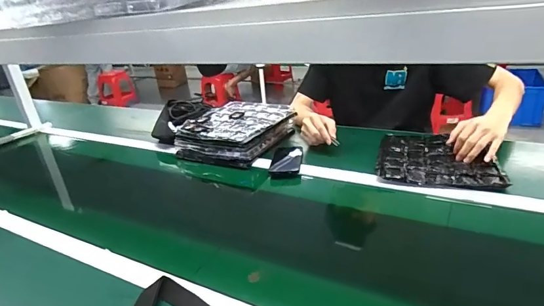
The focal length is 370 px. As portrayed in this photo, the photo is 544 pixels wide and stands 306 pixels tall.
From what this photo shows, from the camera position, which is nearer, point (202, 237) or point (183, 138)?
point (183, 138)

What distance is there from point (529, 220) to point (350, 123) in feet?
2.430

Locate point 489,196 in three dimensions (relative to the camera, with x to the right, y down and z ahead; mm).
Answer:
(434, 87, 739)

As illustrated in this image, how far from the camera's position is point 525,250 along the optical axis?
3.222ft

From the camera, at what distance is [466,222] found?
0.739 m

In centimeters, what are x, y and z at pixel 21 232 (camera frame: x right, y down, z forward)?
(-60.1, 19.1, 89.1)

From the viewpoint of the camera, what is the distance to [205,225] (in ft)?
7.217

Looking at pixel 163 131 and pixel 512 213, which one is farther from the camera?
pixel 163 131

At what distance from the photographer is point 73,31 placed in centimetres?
58.7

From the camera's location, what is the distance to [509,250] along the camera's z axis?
1.018 m

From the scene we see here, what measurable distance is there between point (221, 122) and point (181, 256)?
4.396 ft

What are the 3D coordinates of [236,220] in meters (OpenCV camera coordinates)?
(-0.212, 0.398, 2.196)

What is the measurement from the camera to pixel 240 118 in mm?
1132

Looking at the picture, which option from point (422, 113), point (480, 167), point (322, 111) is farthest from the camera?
point (322, 111)

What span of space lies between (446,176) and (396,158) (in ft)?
0.437

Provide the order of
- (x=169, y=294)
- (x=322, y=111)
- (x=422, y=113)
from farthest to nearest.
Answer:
(x=322, y=111), (x=422, y=113), (x=169, y=294)

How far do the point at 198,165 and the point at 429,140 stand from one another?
25.51 inches

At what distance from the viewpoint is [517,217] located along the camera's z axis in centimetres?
68.5

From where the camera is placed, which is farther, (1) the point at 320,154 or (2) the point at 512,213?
(1) the point at 320,154

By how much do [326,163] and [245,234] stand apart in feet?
3.972

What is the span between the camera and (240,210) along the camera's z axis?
7.241 ft

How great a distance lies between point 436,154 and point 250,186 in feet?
1.602

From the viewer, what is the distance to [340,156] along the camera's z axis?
1.116m
